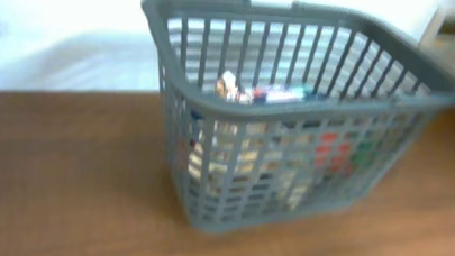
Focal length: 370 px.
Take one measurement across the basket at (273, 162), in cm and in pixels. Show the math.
Actual size: about 36.1 cm
Edges: (297, 3), (330, 209)
Apparent size = sqrt((330 - 297)^2 + (209 - 3)^2) = 209 px
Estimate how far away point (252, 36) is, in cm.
63.0
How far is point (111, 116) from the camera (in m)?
0.72
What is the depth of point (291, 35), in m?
0.66
